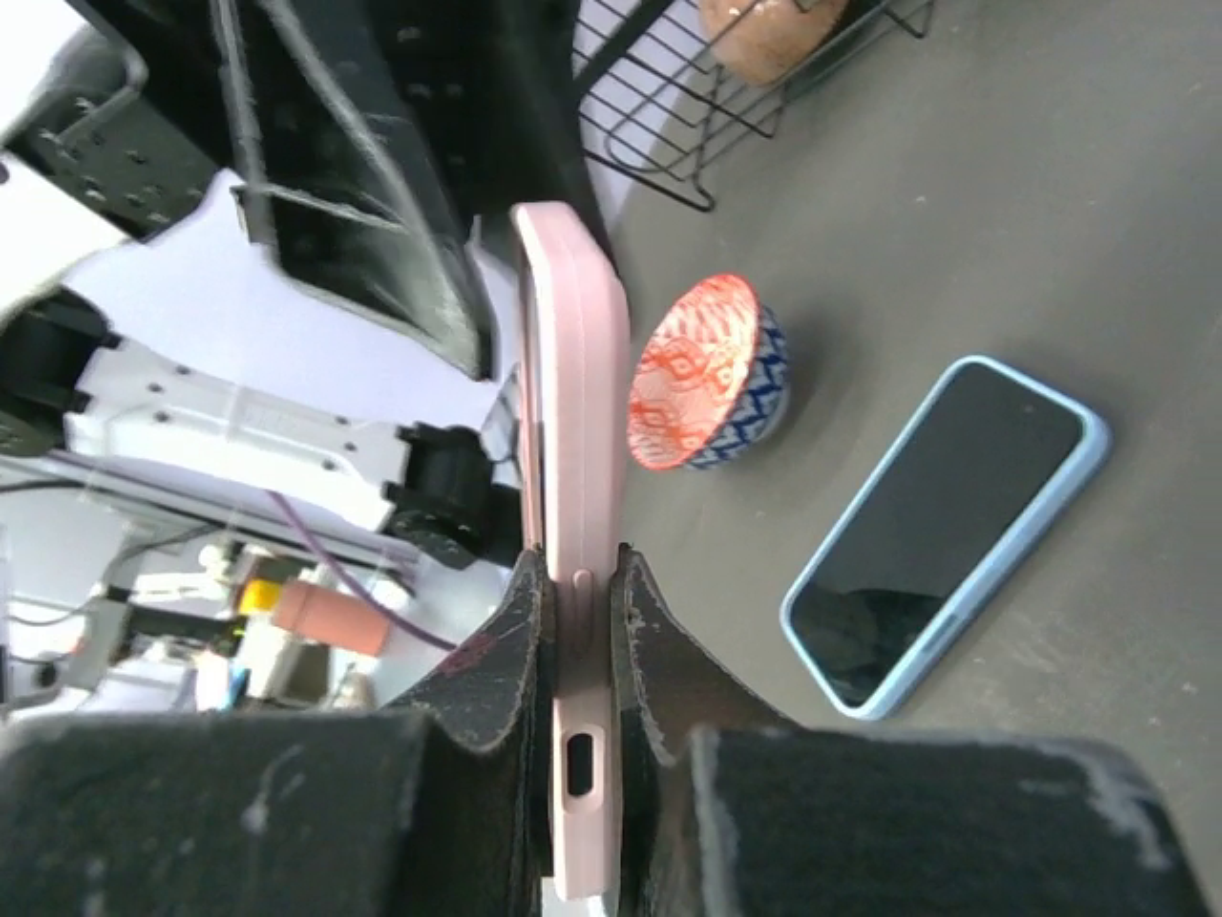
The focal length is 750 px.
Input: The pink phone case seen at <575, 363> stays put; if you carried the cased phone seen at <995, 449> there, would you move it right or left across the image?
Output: left
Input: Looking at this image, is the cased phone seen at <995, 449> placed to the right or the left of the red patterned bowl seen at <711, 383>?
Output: right
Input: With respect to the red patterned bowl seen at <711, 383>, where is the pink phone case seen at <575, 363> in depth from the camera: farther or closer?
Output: closer
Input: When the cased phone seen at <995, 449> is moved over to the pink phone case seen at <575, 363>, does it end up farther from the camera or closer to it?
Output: closer
